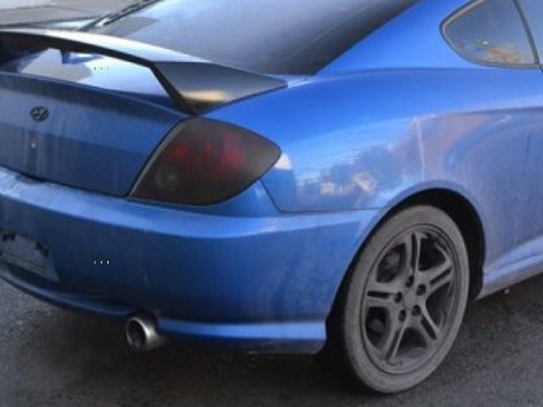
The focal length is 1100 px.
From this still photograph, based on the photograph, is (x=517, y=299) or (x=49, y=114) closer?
(x=49, y=114)

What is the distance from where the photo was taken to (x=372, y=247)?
3.73m

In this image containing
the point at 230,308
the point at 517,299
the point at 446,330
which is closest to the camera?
the point at 230,308

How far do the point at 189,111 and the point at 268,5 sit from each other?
1030 millimetres

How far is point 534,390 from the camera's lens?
396 cm

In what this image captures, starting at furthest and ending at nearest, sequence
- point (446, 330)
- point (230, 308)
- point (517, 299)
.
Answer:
point (517, 299) → point (446, 330) → point (230, 308)

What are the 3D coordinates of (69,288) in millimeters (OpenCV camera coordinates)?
(-677, 286, 3759)

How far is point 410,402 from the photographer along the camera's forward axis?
3897mm

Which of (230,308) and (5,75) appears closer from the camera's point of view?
(230,308)

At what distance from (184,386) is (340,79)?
1.26 meters

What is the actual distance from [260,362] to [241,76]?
1.23 m

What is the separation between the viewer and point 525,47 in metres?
4.40

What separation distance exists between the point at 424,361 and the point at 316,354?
40 cm

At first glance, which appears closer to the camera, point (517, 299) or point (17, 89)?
point (17, 89)

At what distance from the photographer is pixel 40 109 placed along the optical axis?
3.94 m

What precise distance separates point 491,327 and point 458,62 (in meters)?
1.17

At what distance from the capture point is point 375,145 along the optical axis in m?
3.68

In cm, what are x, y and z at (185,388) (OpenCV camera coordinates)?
(-31, 67, 404)

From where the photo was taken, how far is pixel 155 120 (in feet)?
11.7

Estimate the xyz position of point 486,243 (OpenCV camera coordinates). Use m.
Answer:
(0.82, 0.15, 4.15)

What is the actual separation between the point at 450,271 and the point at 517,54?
96cm

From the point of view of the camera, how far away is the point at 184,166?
3474 mm

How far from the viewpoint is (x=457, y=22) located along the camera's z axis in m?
4.19
